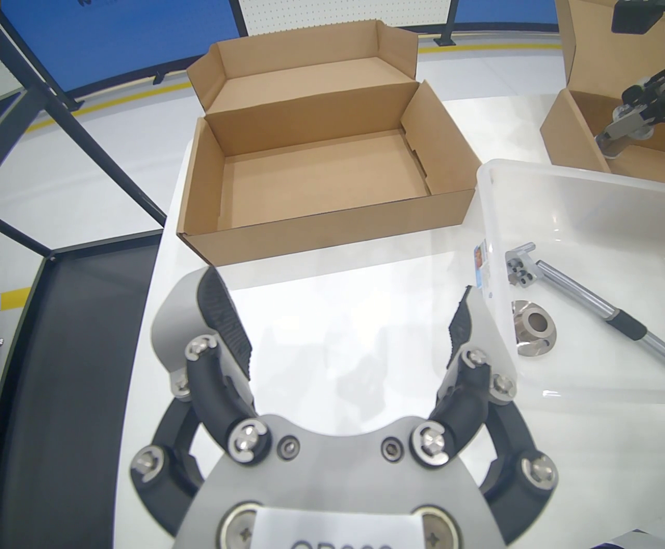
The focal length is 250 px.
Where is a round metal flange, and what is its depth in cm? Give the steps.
Position in the image: (534, 326)
Opposite edges: (531, 302), (538, 355)
Apparent size = sqrt((538 - 531)**2 + (355 - 302)**2) = 53 px
Actual size ~ 5.2 cm
Distance = focal length * actual size / apparent size = 250 * 5.2 / 53 = 24.5 cm
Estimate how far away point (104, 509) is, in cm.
33.9
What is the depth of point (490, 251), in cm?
19.0
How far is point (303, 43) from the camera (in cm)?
43.2
